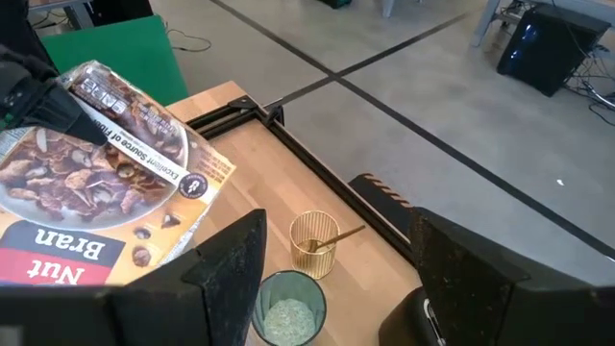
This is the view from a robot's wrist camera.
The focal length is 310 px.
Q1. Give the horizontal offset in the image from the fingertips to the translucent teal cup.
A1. left: 34 mm

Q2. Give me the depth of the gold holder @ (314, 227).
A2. approx. 540 mm

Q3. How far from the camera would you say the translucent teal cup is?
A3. approx. 428 mm

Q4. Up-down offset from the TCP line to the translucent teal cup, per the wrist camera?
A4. down: 244 mm

